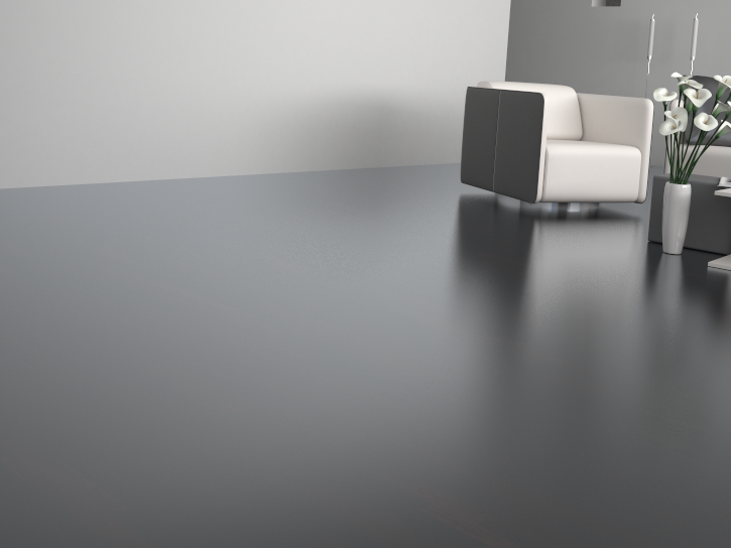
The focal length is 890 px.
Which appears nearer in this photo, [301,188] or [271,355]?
[271,355]

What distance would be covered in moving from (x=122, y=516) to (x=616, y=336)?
1.60 metres

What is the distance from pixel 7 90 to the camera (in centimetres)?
445

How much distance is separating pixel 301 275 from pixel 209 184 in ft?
7.29

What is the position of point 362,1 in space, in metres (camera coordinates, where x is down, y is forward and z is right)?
(-1.94, 6.14, -0.02)

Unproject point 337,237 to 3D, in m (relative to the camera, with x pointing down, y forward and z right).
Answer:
(-0.16, 3.83, -0.12)

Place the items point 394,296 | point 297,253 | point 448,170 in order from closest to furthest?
point 394,296
point 297,253
point 448,170

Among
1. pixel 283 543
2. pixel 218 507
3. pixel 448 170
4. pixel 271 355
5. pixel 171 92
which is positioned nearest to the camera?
pixel 283 543

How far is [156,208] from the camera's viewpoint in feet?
14.0

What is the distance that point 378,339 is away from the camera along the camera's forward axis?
2.45 m

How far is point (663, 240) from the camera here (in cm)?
393

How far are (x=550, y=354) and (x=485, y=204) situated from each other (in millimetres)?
2700

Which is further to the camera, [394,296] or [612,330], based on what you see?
[394,296]

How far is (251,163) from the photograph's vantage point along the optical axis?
5718 millimetres

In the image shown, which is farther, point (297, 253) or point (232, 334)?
point (297, 253)

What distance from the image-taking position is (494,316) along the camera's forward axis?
108 inches

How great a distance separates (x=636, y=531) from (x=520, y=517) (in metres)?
0.19

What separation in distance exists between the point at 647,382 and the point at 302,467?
992 mm

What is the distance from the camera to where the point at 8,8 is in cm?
435

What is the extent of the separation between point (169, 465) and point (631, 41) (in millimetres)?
7589

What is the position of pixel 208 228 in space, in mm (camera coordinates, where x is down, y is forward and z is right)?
(-200, 3855, -680)

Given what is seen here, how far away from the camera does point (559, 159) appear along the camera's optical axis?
481cm

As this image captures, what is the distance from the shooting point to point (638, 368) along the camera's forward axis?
235 centimetres
